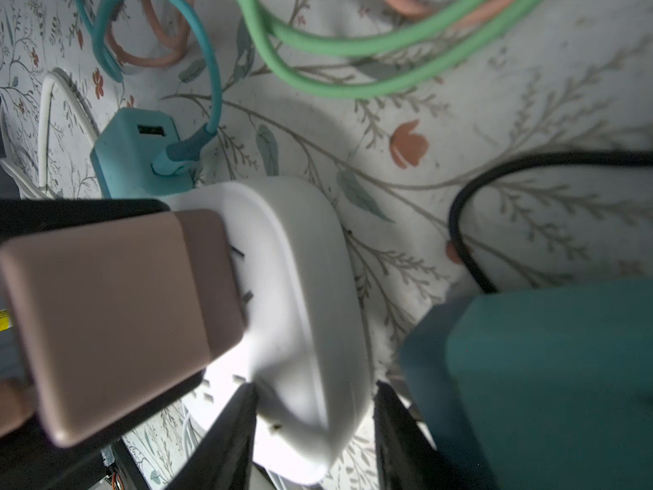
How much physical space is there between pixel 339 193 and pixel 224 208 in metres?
0.04

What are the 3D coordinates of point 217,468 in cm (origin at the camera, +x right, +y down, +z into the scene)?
(-2.4, 4.5, 6.1)

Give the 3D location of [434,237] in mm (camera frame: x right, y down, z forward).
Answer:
(31, -2, 82)

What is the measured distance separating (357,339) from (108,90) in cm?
20.6

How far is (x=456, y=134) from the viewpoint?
73 millimetres

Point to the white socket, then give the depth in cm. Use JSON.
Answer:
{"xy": [303, 275], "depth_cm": 7.7}

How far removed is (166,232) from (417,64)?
0.251 feet

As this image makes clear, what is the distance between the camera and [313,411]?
83 mm

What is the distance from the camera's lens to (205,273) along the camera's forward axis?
0.08m

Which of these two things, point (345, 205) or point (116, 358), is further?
point (345, 205)

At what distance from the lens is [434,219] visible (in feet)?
0.26

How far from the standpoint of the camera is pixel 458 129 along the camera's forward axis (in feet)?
0.24

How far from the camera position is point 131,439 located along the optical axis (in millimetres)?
319

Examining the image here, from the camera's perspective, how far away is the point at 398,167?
0.08m

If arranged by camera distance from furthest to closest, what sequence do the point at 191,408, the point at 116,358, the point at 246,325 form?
the point at 191,408, the point at 246,325, the point at 116,358

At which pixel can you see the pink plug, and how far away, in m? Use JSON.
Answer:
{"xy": [116, 314], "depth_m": 0.059}

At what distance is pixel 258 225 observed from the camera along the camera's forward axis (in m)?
0.08

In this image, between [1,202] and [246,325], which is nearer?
[1,202]
